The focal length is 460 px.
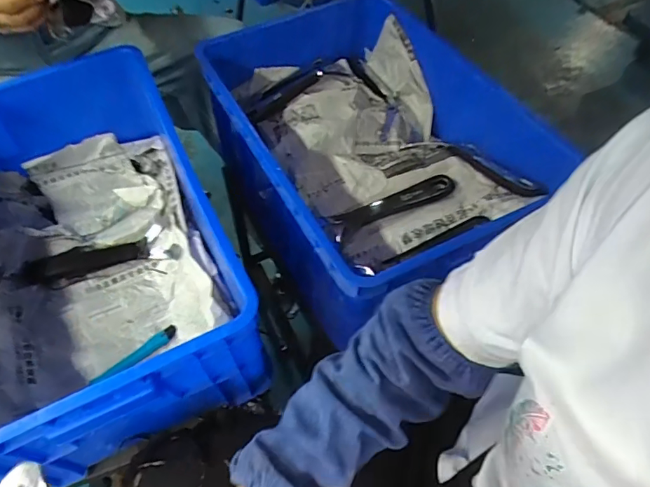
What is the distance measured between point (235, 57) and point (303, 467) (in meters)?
0.674

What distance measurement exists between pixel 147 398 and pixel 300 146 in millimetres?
432

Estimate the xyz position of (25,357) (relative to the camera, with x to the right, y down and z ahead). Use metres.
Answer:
(-0.386, 0.146, 0.542)

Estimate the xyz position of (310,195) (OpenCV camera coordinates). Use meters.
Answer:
(-0.023, -0.070, 0.684)

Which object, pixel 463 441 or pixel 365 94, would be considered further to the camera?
pixel 365 94

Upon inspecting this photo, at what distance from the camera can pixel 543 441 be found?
25.7cm

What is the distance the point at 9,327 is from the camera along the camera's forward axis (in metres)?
0.559

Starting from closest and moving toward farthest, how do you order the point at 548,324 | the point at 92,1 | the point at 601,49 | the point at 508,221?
1. the point at 548,324
2. the point at 508,221
3. the point at 92,1
4. the point at 601,49

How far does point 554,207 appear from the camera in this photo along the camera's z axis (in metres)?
0.288

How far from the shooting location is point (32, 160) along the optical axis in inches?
28.51

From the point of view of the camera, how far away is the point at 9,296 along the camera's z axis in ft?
1.915

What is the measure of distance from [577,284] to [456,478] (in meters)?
0.242

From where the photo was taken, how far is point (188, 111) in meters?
0.972

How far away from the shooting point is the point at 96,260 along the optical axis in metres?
0.645

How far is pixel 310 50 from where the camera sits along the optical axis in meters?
0.945

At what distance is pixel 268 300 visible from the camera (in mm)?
1229

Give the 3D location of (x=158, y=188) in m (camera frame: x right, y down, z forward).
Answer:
(-0.256, -0.084, 0.686)

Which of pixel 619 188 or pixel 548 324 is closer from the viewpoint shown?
pixel 619 188

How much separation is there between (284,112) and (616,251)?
0.595 metres

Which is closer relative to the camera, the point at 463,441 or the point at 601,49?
the point at 463,441

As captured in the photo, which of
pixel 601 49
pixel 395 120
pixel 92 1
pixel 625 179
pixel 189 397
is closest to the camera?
pixel 625 179

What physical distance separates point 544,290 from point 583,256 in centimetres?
4.2

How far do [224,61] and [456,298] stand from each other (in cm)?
62.7
